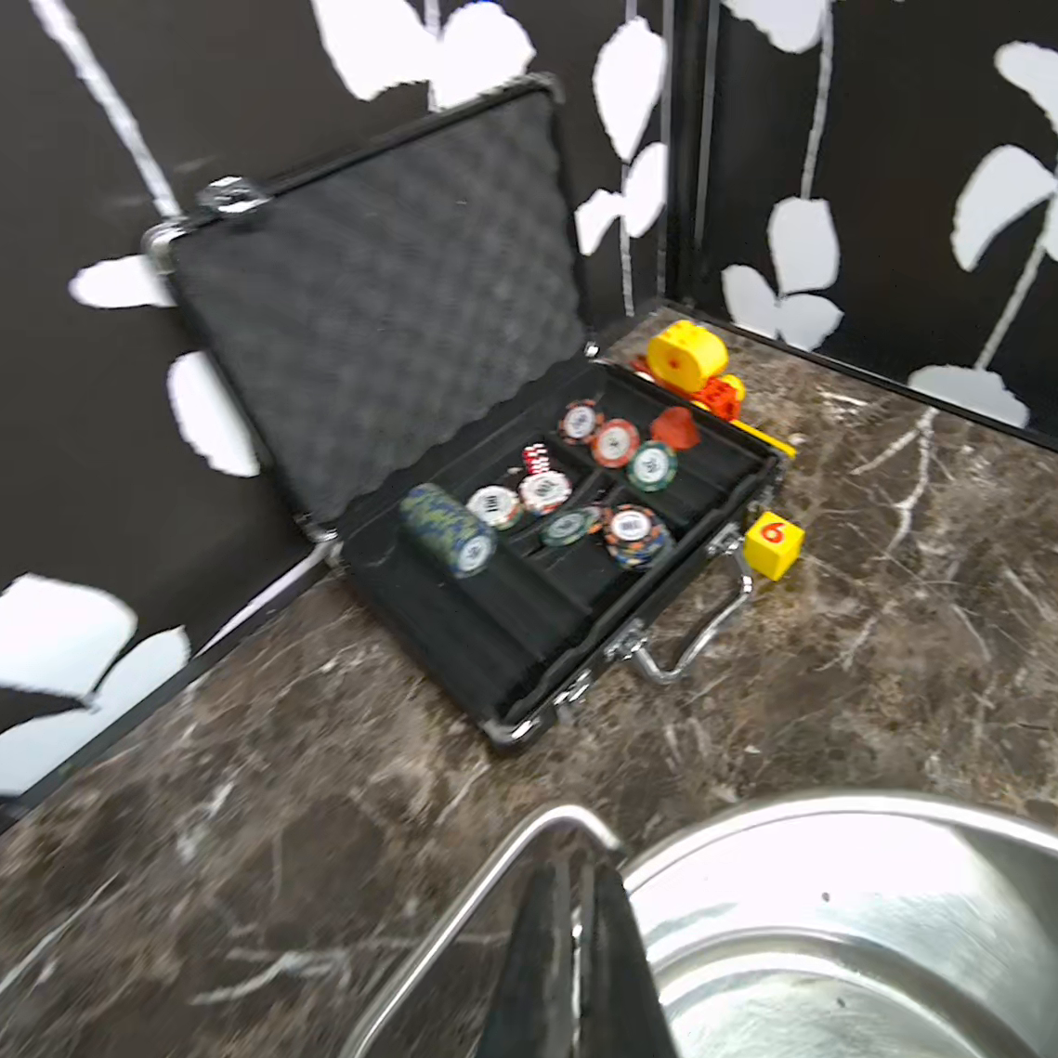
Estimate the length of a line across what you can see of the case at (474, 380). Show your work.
Real span ~ 35.5 cm
Endpoints: (339, 159), (658, 682)
Apparent span = sqrt((658 - 339)**2 + (682 - 159)**2) = 613 px
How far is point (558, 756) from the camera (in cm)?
36.9
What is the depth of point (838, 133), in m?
0.550
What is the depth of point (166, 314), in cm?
35.9
